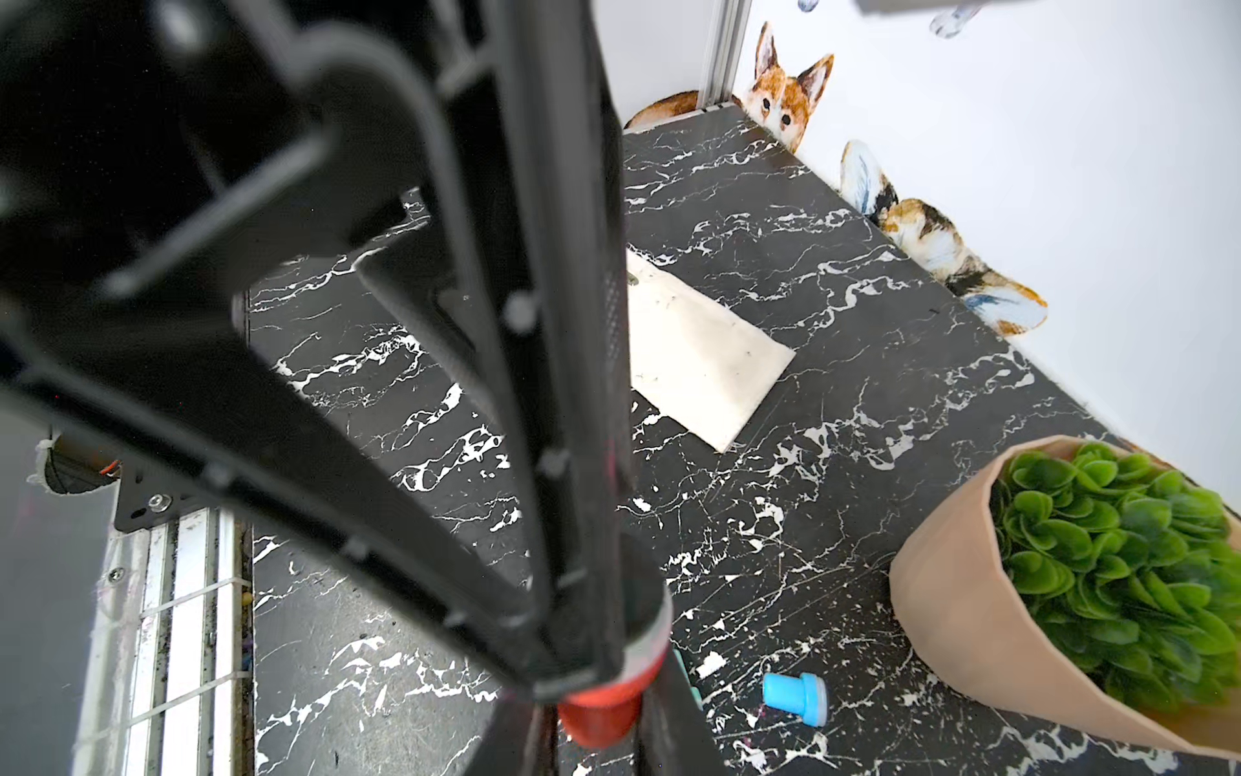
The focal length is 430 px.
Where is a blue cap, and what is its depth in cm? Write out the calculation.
Location: (799, 696)
Opposite edges: (763, 700), (827, 700)
Size in pixels = 827 - 763 = 64 px
True size ≈ 3.7 cm
Distance = focal length · true size / size in pixels = 430 · 3.7 / 64 = 24.9 cm
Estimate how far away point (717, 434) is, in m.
0.377
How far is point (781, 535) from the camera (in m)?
0.339
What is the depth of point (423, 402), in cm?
40.2
